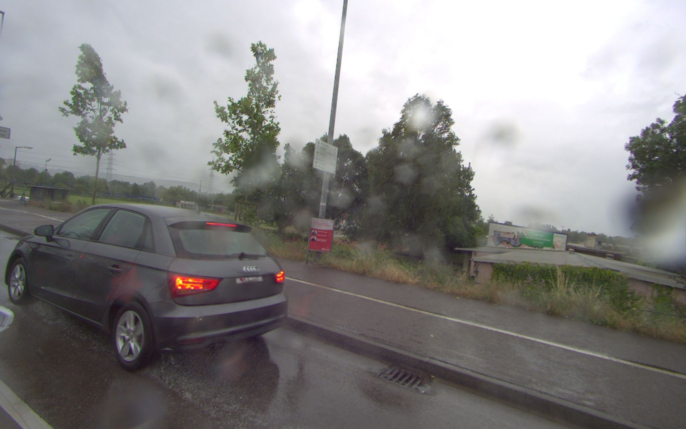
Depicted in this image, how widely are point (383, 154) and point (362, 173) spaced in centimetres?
766

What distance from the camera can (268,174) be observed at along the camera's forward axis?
510 inches

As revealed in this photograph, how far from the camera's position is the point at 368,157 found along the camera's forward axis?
1666 inches

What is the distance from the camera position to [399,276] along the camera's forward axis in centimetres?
857

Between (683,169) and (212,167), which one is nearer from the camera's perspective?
(212,167)

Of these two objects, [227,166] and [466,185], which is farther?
[466,185]

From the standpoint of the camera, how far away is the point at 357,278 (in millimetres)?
8609

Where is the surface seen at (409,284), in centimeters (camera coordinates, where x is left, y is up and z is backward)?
(-159, -141, -853)

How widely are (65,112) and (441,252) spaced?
160 ft

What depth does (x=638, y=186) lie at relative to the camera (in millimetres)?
26755

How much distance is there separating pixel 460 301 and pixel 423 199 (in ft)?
96.5

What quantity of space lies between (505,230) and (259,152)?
48765mm

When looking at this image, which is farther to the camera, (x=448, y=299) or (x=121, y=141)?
(x=121, y=141)

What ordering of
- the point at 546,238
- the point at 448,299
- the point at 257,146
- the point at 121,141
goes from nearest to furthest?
the point at 448,299 < the point at 257,146 < the point at 121,141 < the point at 546,238

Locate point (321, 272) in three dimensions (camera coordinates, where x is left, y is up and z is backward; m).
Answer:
(0.59, -1.16, -8.82)

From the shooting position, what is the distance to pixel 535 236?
5054 centimetres

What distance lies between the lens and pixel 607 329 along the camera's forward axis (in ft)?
20.6

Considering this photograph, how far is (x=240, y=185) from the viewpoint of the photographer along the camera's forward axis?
45.0m

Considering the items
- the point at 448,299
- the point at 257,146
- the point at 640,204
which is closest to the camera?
the point at 448,299

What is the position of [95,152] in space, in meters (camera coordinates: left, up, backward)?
(13.15, 3.66, -18.62)

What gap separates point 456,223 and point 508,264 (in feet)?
102

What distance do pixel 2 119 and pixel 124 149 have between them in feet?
27.8

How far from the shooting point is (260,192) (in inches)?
1879
